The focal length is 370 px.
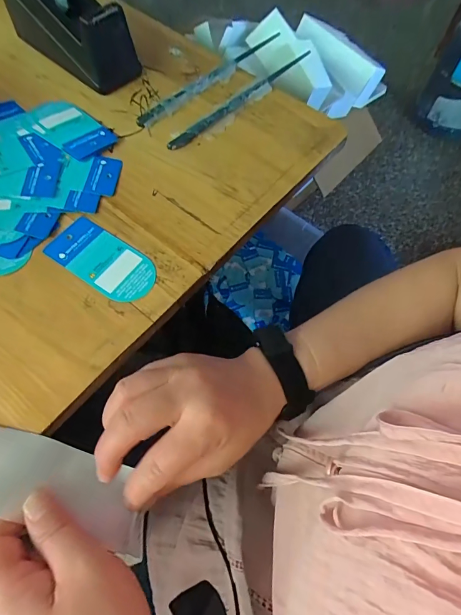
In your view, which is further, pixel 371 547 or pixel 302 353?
pixel 302 353

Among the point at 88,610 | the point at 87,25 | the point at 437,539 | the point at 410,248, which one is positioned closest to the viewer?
the point at 437,539

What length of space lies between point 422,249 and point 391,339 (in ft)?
3.56

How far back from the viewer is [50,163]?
33.9 cm

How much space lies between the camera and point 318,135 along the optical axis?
0.39 meters

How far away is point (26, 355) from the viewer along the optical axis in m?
0.27

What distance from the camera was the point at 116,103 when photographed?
39.5cm

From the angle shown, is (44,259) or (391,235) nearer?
(44,259)

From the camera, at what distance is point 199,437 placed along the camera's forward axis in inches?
8.85

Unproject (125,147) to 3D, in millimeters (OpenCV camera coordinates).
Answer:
(-105, -159, 366)

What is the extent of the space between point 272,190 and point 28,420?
278 millimetres

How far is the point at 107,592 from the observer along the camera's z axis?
0.19 m

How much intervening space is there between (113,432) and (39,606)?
0.285ft

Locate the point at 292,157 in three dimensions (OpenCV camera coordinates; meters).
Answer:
(0.062, -0.150, 0.368)

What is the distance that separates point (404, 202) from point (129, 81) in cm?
119.6

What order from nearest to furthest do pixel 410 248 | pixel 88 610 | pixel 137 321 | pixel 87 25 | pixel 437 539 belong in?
1. pixel 437 539
2. pixel 88 610
3. pixel 137 321
4. pixel 87 25
5. pixel 410 248

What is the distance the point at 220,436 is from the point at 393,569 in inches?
4.36

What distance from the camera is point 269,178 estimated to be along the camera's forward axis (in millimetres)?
358

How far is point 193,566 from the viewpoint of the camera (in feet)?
1.18

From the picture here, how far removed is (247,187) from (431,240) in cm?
116.2

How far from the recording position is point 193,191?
34.3 centimetres

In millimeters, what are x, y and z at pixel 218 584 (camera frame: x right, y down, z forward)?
(-12, 265, 353)
